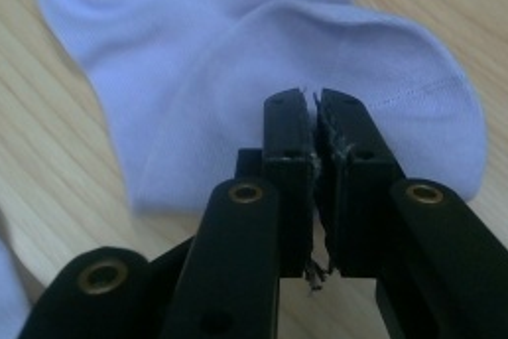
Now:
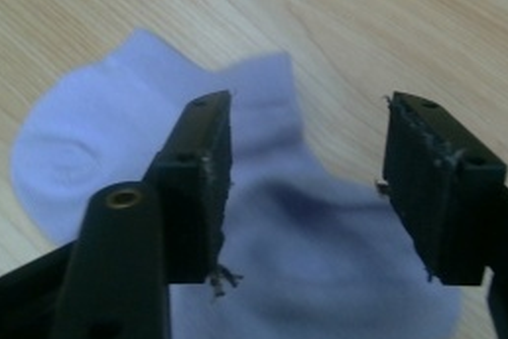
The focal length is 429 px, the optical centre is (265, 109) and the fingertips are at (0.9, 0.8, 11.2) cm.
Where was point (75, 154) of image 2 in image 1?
out of view
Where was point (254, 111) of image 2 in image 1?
out of view
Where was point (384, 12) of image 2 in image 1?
out of view
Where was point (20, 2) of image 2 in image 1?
out of view
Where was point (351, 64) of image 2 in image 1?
out of view
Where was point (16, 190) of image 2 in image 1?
[41, 14]
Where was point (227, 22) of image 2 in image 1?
out of view
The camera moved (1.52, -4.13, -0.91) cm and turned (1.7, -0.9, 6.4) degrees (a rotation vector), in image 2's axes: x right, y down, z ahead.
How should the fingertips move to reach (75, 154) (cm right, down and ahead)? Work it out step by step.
In image 1: out of view, so can't triangulate
Depth ≈ 14.7 cm
Right of the camera = (x - centre x) · depth / focal length = (75 - 265) · 14.7 / 429 = -6.5 cm
Down from the camera = (y - centre y) · depth / focal length = (154 - 109) · 14.7 / 429 = 1.5 cm
From the fingertips = (right, down, depth) - fingertips = (-6.5, 1.5, 14.7) - (0.9, 0.8, 11.2) = (-7.4, 0.7, 3.5) cm
Between the fingers? no
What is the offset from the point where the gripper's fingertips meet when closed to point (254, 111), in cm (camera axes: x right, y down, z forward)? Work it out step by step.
In image 1: out of view, so can't triangulate
Depth ≈ 15.3 cm
Right of the camera = (x - centre x) · depth / focal length = (254 - 265) · 15.3 / 429 = -0.4 cm
Down from the camera = (y - centre y) · depth / focal length = (111 - 109) · 15.3 / 429 = 0.1 cm
From the fingertips = (right, down, depth) - fingertips = (-0.4, 0.1, 15.3) - (0.9, 0.8, 11.2) = (-1.3, -0.7, 4.1) cm
Between the fingers? no
